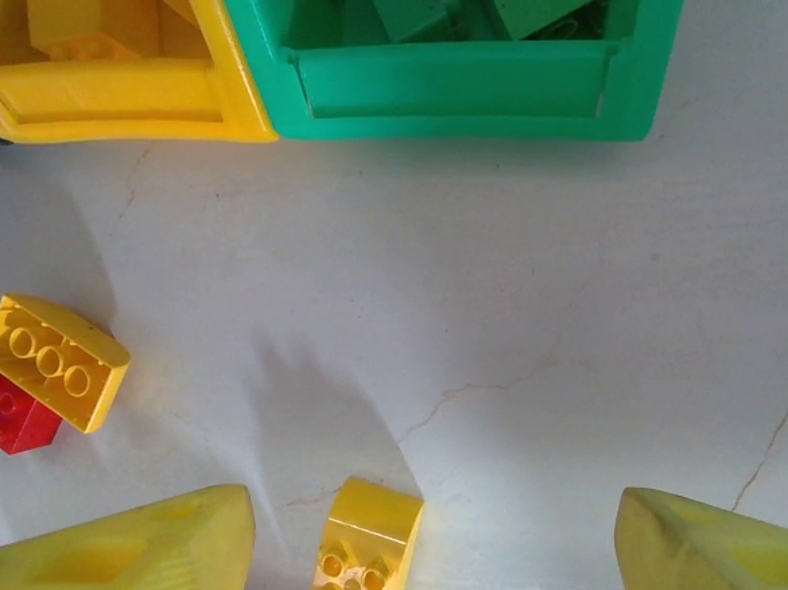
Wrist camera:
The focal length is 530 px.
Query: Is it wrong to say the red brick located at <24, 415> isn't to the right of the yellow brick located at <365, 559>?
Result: No
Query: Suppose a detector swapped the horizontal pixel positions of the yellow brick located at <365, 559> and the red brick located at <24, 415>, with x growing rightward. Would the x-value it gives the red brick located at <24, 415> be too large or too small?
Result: Too large
